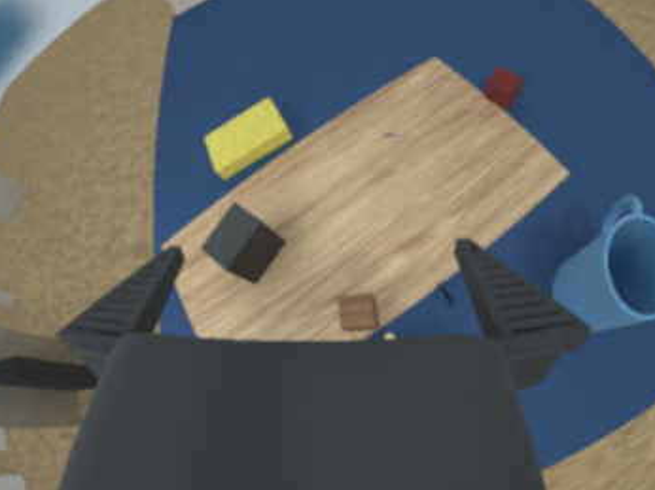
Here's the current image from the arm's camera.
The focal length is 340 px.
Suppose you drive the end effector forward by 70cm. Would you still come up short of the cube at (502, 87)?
no
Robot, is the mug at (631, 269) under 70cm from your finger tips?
yes
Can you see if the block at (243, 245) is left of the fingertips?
yes
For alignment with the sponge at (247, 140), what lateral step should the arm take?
0.103m to the left to line up with the sponge at (247, 140).
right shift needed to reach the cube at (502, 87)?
yes
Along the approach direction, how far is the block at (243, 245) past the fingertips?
About 0.156m.
